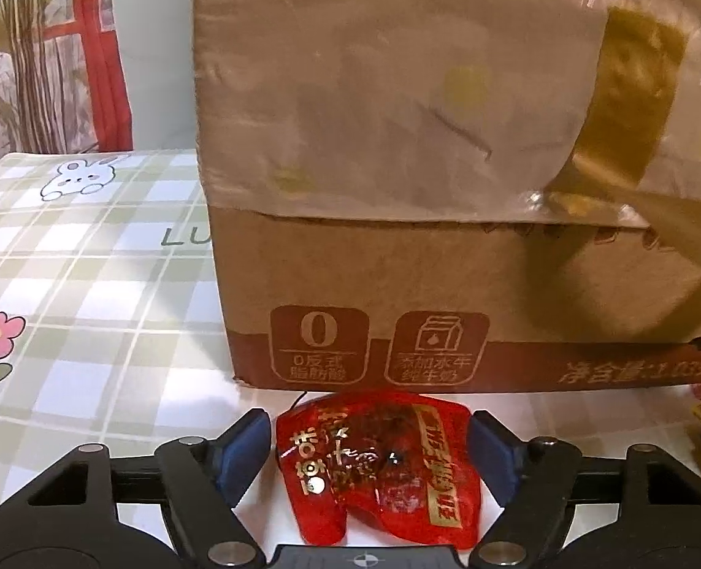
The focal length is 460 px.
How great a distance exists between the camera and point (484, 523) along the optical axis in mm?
145

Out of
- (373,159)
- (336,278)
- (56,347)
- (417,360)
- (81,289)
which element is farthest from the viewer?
(81,289)

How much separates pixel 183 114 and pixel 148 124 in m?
0.097

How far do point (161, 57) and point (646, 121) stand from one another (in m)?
1.049

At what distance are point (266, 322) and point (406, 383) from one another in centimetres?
6.2

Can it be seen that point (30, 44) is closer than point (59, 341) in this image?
No

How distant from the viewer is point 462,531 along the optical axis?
0.141 m

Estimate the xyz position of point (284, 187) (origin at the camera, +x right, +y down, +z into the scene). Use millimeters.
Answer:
(-18, -27, 123)

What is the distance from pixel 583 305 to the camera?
15.4 cm

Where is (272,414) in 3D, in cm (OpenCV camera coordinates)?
(-3.2, 5.2, 17.9)

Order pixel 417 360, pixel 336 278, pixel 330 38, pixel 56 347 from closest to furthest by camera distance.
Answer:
pixel 330 38 → pixel 336 278 → pixel 417 360 → pixel 56 347

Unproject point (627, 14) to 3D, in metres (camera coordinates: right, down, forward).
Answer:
(0.070, -0.071, 0.087)

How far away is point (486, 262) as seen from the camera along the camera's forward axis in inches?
5.54

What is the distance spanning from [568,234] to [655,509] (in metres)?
0.093

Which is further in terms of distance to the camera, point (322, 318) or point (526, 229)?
point (322, 318)

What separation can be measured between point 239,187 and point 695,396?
244 millimetres

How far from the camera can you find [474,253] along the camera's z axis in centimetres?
13.8

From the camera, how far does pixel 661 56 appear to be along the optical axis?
0.093 metres

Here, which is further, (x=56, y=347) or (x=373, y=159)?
(x=56, y=347)

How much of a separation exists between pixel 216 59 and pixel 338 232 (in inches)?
2.36

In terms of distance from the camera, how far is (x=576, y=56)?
96 millimetres

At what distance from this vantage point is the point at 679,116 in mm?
103

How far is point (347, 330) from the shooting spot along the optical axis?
160mm
